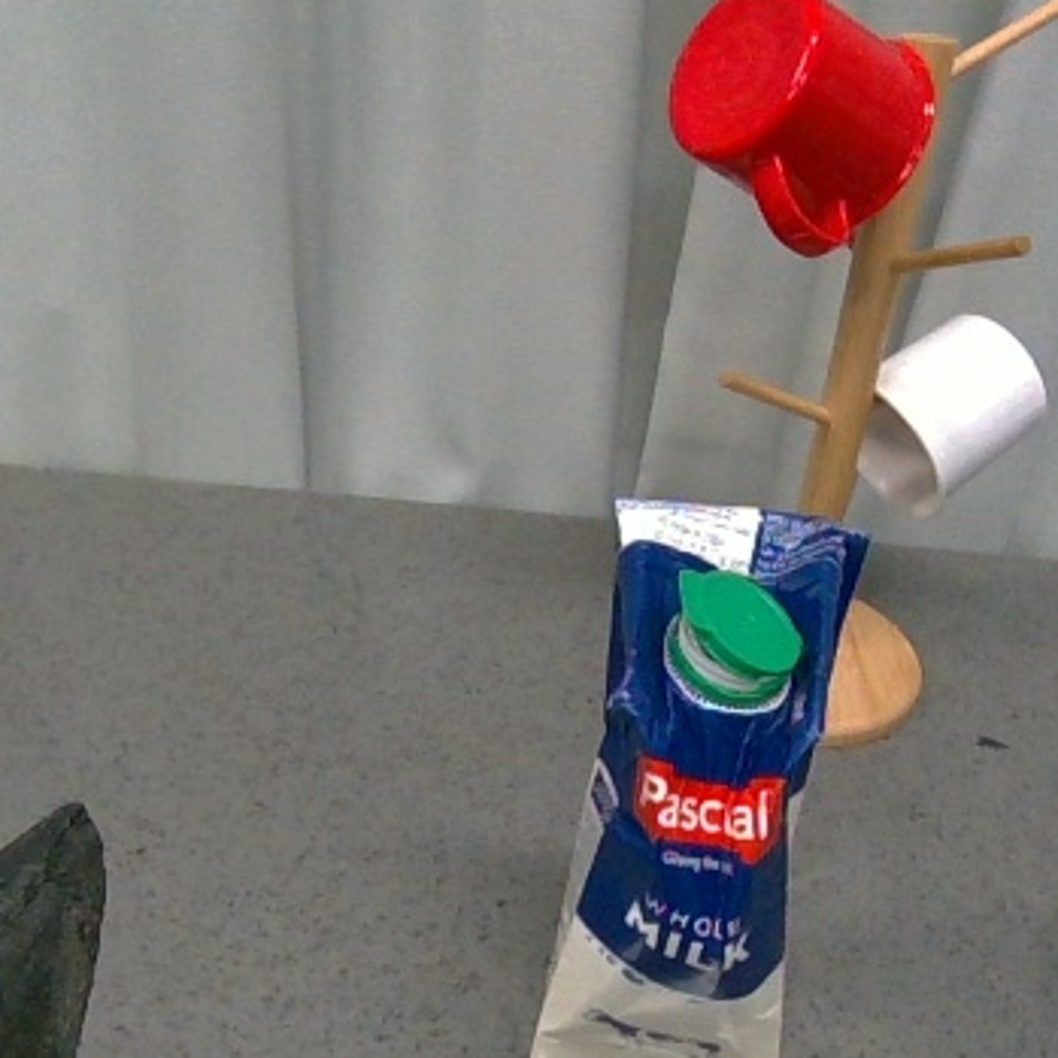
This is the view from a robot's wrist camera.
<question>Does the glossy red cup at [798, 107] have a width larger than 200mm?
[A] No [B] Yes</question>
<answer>A</answer>
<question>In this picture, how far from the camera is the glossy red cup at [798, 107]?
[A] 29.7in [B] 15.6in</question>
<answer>B</answer>
